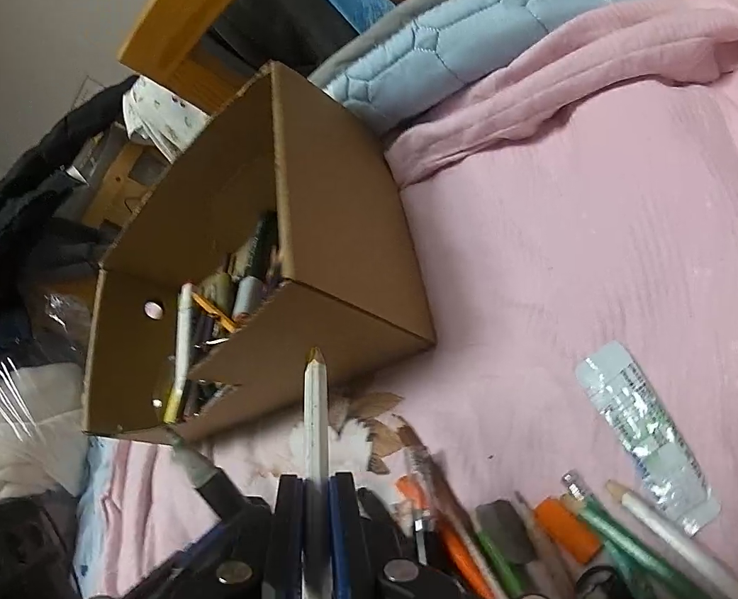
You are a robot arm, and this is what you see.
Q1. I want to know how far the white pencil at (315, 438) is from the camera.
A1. about 5.0 in

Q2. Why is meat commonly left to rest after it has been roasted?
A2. Resting the meat helps it retain its juices when it is carved.

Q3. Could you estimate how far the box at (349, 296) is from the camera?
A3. about 7.5 in

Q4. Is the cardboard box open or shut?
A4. It is open.

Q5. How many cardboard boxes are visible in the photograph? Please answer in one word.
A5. One

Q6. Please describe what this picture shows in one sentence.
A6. A gripper holds a white pencil above a pink cloth, with an assortment of pens and pencils nearby and more writing implements inside a cardboard box.

